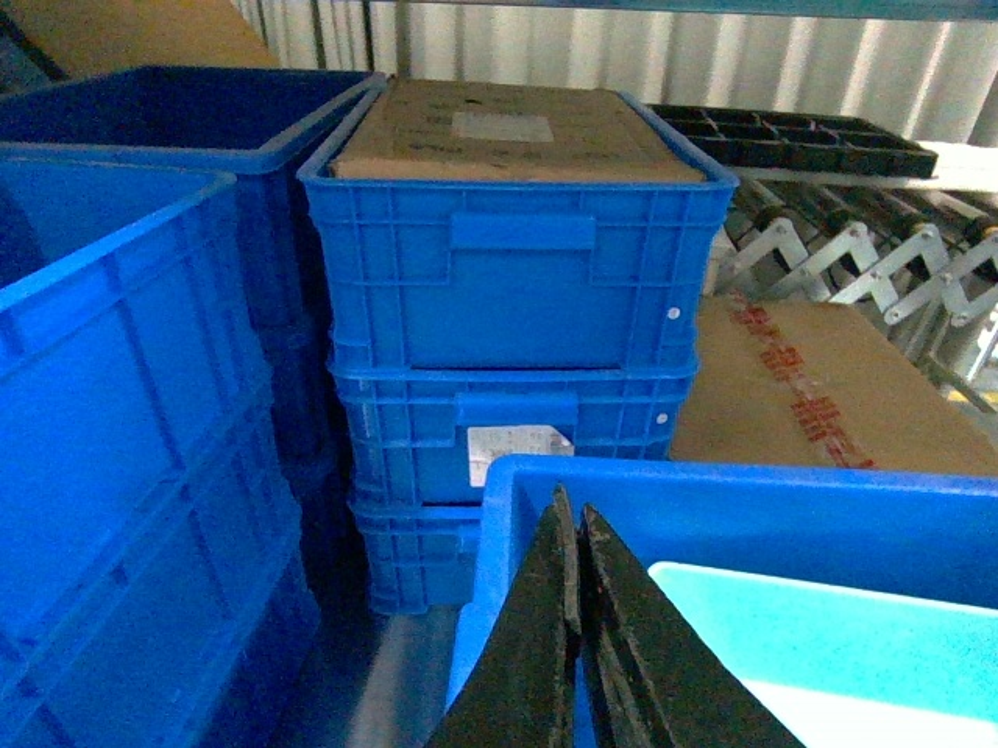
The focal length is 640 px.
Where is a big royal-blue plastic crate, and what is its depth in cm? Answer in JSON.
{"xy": [452, 273], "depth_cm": 48.7}
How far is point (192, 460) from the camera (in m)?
0.416
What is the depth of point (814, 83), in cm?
142.4
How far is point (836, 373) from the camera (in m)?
0.825
